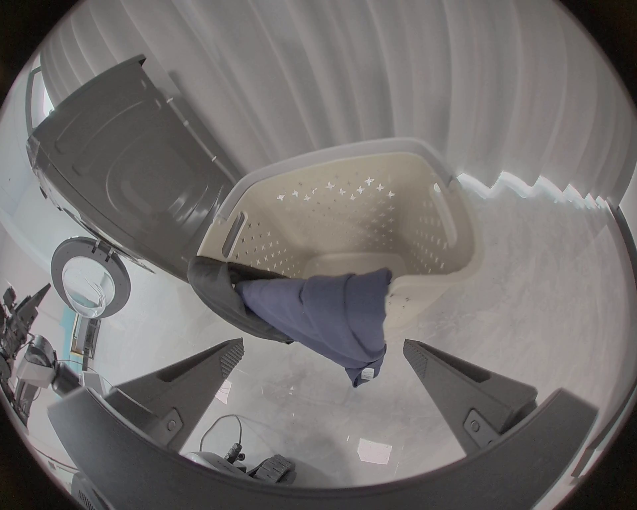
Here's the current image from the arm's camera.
Input: Find the real distance, not the image one, between the spot at (384, 289) and the spot at (333, 201).
Output: 10.7 inches.
Input: Which of these is closer to the viewer: the spot at (407, 164) or the spot at (390, 406)?
Output: The spot at (407, 164).
Input: How far away does the spot at (395, 218) sit from the point where this was shot?
Output: 14.9 inches.
Input: Compute the depth of the spot at (324, 190) in camera coordinates.
Output: 13.8 inches.
Input: which one closer to camera, the spot at (355, 364) or the spot at (384, 289)?
Output: The spot at (384, 289).
Input: Find the distance between the spot at (395, 218) and the spot at (355, 364).
Output: 13.5 inches.
Input: Guess how far the spot at (333, 201) is from the lens.
Output: 14.8 inches.
